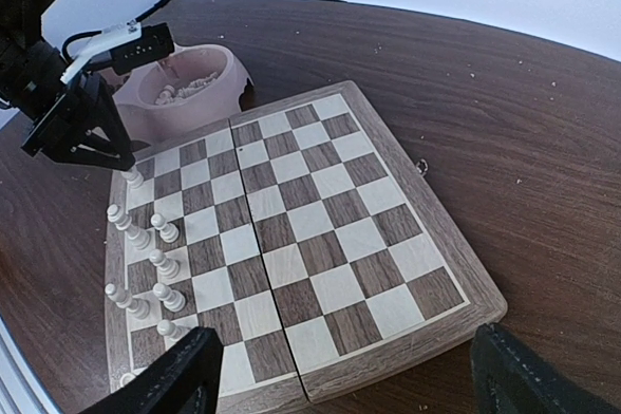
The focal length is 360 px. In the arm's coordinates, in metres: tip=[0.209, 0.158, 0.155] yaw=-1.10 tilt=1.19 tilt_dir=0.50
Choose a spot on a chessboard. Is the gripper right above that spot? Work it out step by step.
Chessboard: at (332, 274)
Going straight down, the gripper lands at: (368, 398)
Error right in the image ≈ -0.020 m
Error up in the image ≈ 0.086 m
Image right, in the arm's axes = (cos(yaw), sin(yaw)) = (cos(-1.10), sin(-1.10)) = (0.454, -0.891)
Image up, in the arm's axes = (-sin(yaw), cos(yaw)) = (0.891, 0.454)
Move = error right * image right + error up * image up = -0.020 * (0.454, -0.891) + 0.086 * (0.891, 0.454) = (0.068, 0.057) m
Goal = tip + move = (0.209, 0.158) + (0.068, 0.057) = (0.277, 0.215) m
Distance to move = sqrt(0.068^2 + 0.057^2) = 0.089 m
Lined up (within 0.02 m)? 0.089 >= 0.02, so no
